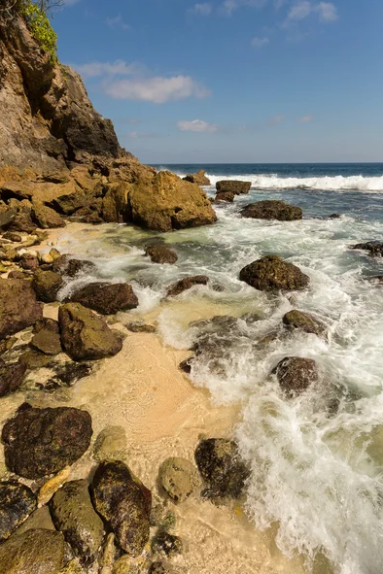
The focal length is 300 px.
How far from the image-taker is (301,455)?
3477 millimetres

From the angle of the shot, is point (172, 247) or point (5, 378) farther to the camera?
point (172, 247)

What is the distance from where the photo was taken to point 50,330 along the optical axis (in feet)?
18.1

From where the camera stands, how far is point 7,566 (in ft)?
7.65

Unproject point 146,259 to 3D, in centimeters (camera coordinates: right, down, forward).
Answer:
(-151, -91, 997)

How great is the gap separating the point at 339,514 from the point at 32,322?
5587mm

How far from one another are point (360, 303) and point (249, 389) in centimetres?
426

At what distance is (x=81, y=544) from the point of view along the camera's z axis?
261 cm

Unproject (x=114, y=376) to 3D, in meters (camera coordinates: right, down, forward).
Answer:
(-1.22, 1.41, 4.69)

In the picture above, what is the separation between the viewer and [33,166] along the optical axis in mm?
18392

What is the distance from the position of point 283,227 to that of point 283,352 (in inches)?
427

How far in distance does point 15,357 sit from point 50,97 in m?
20.8

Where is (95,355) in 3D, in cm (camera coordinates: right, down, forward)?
(-159, 115, 497)

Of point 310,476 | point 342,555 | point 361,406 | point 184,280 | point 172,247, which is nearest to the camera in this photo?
point 342,555

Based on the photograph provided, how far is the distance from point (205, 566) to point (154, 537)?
507 millimetres

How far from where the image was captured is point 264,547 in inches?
108

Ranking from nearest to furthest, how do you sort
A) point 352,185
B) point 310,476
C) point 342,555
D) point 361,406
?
point 342,555 < point 310,476 < point 361,406 < point 352,185

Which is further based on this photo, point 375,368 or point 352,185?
point 352,185

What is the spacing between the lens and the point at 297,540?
2.78 meters

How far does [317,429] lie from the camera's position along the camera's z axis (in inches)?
151

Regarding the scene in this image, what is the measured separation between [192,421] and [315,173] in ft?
242

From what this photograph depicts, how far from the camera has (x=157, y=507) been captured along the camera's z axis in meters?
3.00
